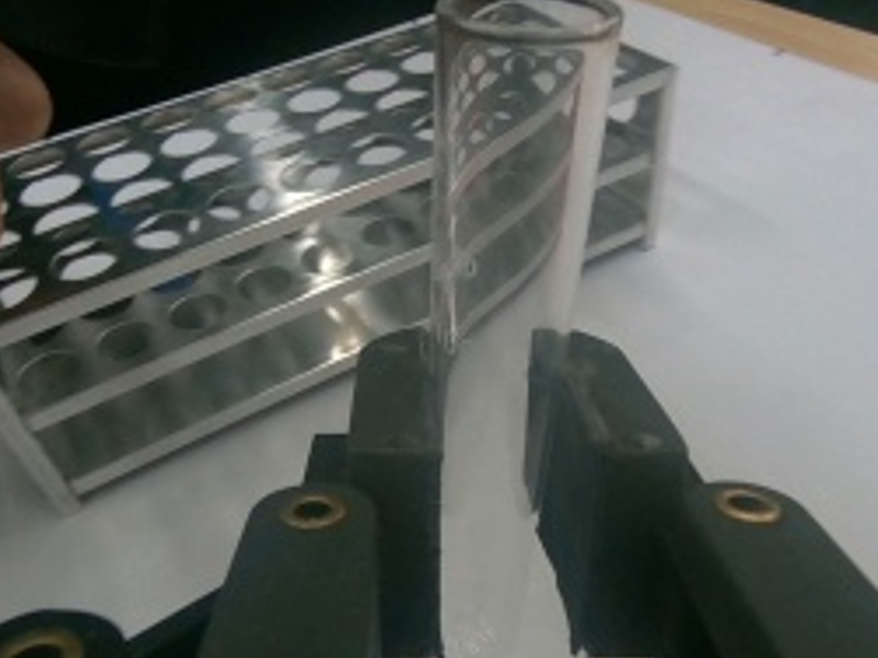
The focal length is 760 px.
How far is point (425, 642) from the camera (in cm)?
8.4
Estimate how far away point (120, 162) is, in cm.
24.8
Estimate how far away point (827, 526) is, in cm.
21.3
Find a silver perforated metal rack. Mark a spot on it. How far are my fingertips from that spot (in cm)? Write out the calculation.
Where the fingertips would meet: pixel (488, 461), depth ≈ 11.2 cm
Silver perforated metal rack: pixel (211, 257), depth ≈ 21.4 cm
Ahead = object depth - fingertip depth = 21.4 - 11.2 = 10.2 cm
Right of the fingertips ≈ -7.0 cm
Down from the fingertips ≈ -5.0 cm
Distance = √(ahead² + right² + down²) = √(10.2² + (-7.0)² + (-5.0)²) = 13.3 cm
